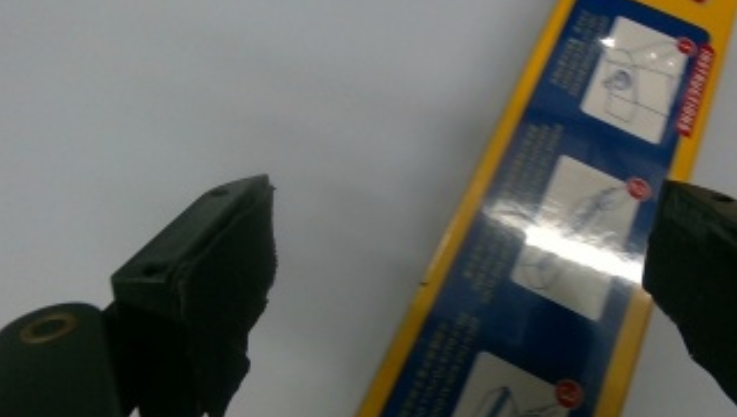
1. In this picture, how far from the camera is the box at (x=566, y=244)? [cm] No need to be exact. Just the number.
12
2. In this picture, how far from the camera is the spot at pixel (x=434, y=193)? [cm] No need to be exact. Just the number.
18
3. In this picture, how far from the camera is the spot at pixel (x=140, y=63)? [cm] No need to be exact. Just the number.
20
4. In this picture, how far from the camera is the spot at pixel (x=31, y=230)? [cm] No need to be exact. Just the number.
18
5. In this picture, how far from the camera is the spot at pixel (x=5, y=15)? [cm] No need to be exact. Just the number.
21
